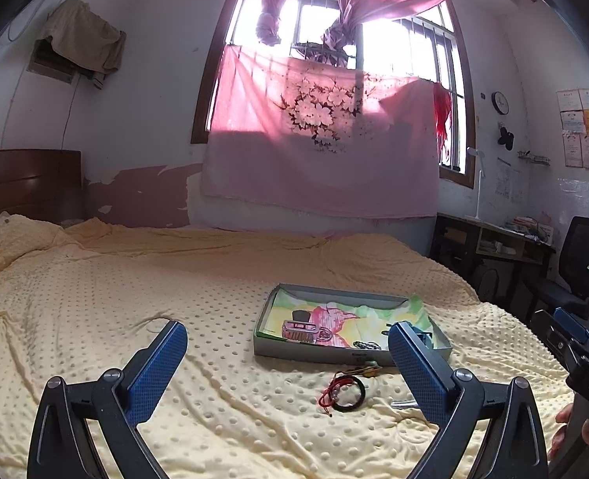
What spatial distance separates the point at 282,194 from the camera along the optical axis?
1.249m

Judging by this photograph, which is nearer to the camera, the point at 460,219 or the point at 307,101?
the point at 460,219

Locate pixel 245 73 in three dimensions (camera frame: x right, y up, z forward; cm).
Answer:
(-27.4, 96.3, 113.6)

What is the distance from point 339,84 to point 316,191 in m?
0.664

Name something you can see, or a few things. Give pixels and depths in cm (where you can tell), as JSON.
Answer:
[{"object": "shallow grey tray", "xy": [331, 353], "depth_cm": 33.0}, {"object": "dotted yellow bedspread", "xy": [135, 296], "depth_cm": 44.7}, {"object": "office chair", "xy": [575, 272]}, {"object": "dark wooden headboard", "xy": [24, 182]}, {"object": "pink cloth", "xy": [323, 158], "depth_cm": 122.3}, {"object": "silver clip", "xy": [404, 404], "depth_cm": 23.8}]

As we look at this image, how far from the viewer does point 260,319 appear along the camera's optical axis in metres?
0.406

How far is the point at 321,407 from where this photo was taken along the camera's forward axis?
249mm

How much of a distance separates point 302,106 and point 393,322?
116.1 centimetres

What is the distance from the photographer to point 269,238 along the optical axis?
1.190 metres

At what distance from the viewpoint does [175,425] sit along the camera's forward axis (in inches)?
7.06

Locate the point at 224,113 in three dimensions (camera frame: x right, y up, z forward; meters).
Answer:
(-0.380, 0.699, 1.165)

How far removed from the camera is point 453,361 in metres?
0.330

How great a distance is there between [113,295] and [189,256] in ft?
1.666

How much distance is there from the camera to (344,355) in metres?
0.329

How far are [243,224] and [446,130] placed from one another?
1446 mm

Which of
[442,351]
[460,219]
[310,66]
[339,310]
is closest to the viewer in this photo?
[442,351]

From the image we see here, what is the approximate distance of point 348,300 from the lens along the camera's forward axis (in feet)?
1.871
